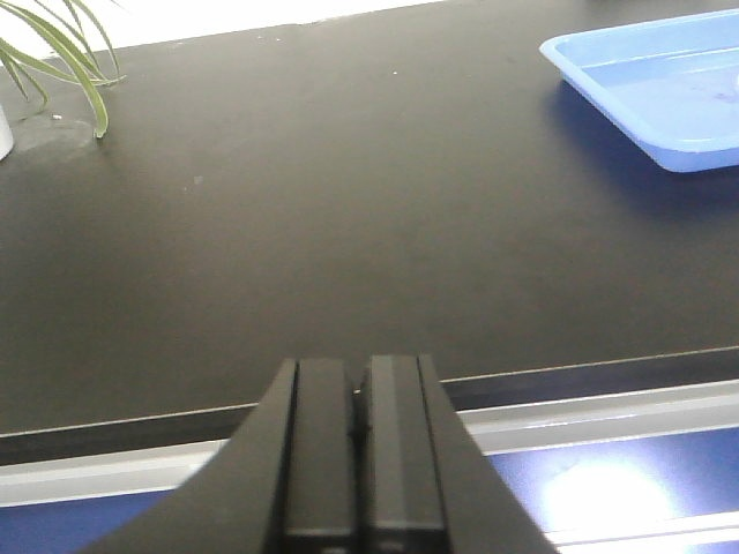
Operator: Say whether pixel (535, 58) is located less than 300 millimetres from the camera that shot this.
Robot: No
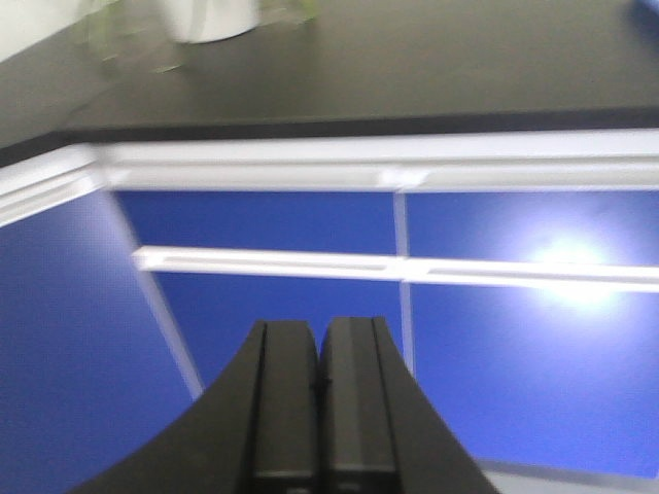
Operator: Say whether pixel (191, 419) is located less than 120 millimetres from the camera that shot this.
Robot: Yes
